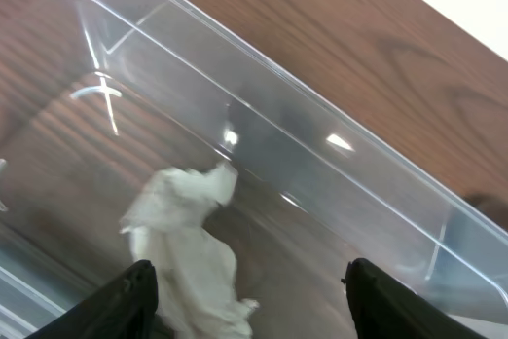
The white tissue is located 4 in from the end effector's fingertips.
